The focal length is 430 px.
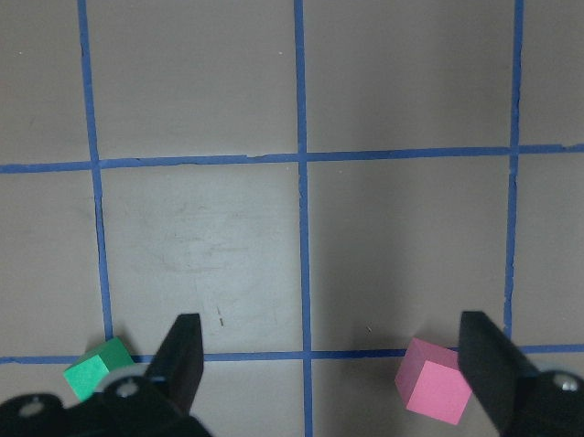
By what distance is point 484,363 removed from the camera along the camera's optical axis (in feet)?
0.403

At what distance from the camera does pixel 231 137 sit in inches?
19.00

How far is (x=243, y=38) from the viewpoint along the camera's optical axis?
46.8 centimetres

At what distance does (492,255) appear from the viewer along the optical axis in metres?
0.491

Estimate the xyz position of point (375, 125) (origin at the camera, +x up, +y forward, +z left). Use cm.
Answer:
(10.4, 47.6, -9.3)

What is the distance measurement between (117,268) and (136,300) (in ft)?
0.145

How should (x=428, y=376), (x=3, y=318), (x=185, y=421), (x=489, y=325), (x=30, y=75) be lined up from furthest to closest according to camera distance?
(x=3, y=318) > (x=30, y=75) > (x=428, y=376) > (x=489, y=325) > (x=185, y=421)

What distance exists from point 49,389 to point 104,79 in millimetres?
378

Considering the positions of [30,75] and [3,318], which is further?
[3,318]

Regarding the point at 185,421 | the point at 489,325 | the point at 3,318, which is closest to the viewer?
the point at 185,421

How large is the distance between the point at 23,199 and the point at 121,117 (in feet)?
0.496

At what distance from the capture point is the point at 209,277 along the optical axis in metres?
0.505

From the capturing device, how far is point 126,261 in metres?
0.505

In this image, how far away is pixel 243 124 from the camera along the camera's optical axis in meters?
0.480

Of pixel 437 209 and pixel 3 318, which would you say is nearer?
pixel 437 209

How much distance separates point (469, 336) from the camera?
13.5cm

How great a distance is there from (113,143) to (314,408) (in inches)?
15.44

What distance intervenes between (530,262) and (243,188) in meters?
0.342

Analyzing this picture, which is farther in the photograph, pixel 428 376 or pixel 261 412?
pixel 261 412

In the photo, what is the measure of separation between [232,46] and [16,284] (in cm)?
37.8

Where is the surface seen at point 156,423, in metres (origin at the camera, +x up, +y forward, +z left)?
(-0.039, 0.082, 0.026)

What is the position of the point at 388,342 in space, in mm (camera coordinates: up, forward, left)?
(-148, 508, -115)

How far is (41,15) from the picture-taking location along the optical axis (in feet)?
1.547
